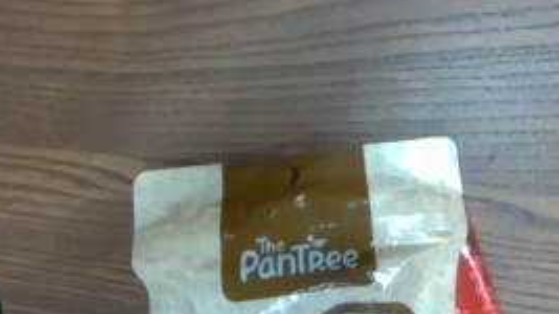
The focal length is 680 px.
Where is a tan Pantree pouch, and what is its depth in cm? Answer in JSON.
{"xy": [298, 245], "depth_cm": 30.7}
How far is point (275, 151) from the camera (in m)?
0.337
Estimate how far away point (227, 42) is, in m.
0.343
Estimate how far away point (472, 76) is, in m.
0.338
